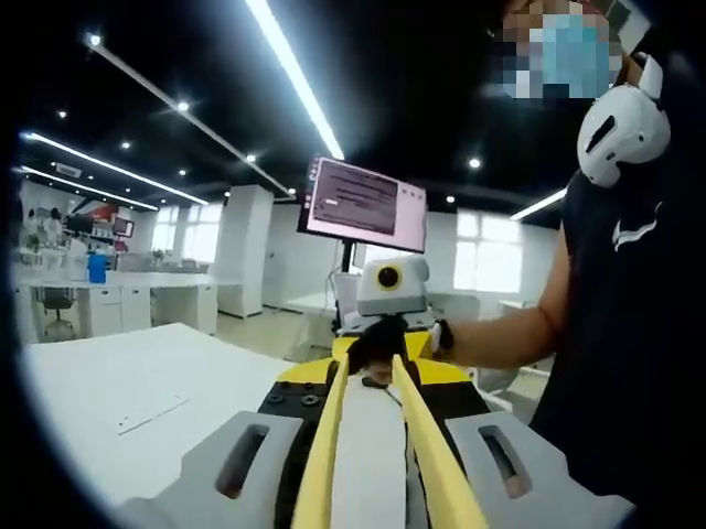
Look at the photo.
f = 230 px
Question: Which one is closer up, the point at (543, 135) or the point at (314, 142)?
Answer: the point at (543, 135)

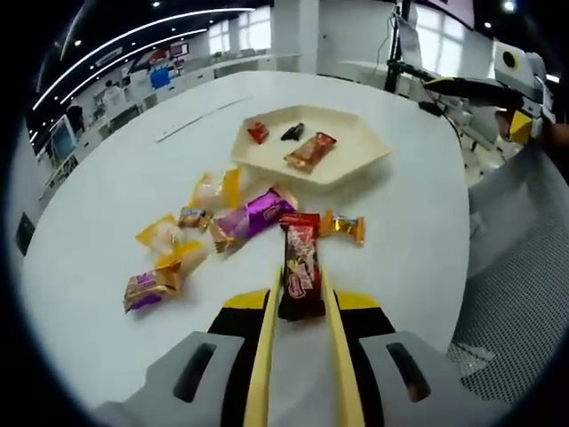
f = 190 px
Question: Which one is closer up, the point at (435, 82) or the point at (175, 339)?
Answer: the point at (175, 339)

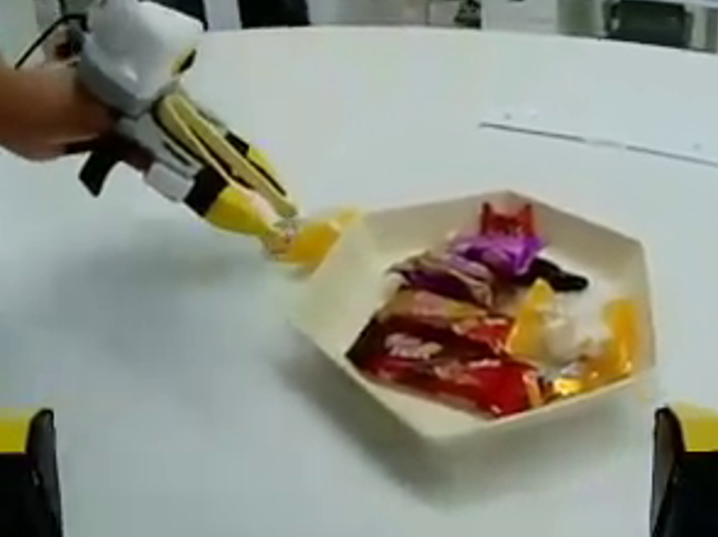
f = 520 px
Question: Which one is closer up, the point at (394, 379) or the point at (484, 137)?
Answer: the point at (394, 379)

